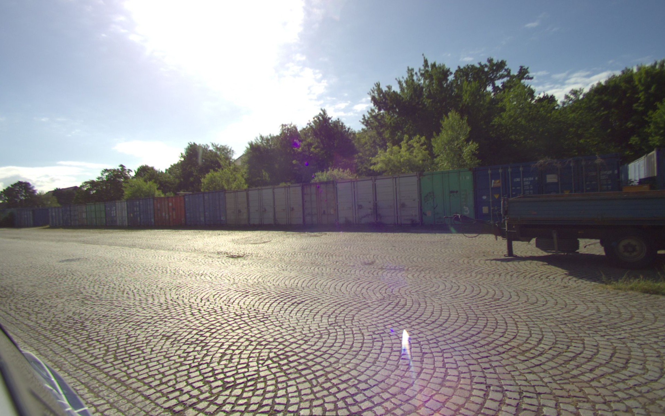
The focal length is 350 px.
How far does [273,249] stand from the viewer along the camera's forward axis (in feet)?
41.6

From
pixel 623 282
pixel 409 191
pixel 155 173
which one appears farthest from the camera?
pixel 155 173

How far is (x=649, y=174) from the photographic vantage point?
1367 centimetres

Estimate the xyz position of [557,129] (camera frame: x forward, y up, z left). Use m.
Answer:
(33.41, 7.29, -22.20)

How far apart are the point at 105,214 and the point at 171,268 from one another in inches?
1314

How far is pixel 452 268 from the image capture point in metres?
7.48

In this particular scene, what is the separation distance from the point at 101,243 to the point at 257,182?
32206 millimetres

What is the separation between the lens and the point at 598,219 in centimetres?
651

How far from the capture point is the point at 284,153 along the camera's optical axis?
5016 centimetres

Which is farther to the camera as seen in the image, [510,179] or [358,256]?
[510,179]

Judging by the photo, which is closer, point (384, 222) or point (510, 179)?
point (510, 179)

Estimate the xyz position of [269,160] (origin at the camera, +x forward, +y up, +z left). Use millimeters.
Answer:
(51253, 6676, 8486)

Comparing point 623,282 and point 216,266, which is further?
point 216,266

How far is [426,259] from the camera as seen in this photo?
8.75 m

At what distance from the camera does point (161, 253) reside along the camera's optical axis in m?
13.4

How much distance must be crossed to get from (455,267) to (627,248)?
307 cm

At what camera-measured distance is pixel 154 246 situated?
16.1 meters

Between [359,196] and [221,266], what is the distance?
10429 millimetres

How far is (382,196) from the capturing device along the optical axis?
17.6 metres

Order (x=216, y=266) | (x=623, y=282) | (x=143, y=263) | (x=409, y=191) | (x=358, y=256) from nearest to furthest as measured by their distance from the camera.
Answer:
(x=623, y=282)
(x=216, y=266)
(x=358, y=256)
(x=143, y=263)
(x=409, y=191)

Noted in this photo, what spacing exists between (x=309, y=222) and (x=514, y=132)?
2313cm

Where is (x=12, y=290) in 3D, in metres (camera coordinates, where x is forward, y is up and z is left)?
(7.71, -1.82, 7.02)

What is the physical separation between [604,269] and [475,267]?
7.21 ft
